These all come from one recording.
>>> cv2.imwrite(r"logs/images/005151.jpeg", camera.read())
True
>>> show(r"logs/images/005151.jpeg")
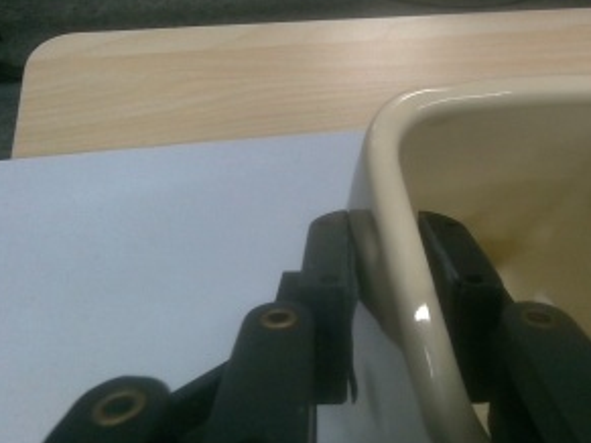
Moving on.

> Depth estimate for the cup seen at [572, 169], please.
0.129 m
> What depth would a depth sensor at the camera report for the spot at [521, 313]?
0.069 m
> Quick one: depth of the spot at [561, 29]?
0.282 m
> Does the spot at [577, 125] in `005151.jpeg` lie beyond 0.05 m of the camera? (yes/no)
yes
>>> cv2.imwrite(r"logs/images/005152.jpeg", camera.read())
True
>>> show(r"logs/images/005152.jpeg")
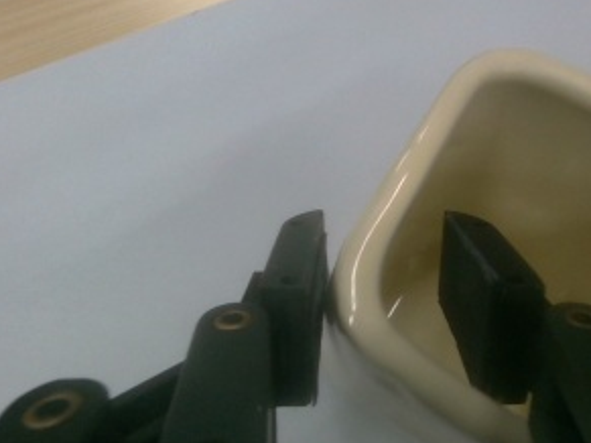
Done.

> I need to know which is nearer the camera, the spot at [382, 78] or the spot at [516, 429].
the spot at [516, 429]
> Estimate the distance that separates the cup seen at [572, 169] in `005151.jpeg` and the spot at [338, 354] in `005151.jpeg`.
0.102 m
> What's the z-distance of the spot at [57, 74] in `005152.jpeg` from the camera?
0.233 m
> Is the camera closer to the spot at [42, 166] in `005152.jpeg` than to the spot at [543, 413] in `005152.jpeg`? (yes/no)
no
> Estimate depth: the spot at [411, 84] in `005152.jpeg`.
0.230 m
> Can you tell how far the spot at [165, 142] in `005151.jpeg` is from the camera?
0.246 m
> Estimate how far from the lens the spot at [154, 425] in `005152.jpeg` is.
0.065 m
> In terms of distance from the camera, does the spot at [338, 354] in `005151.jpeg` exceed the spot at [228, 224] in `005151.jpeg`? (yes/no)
no
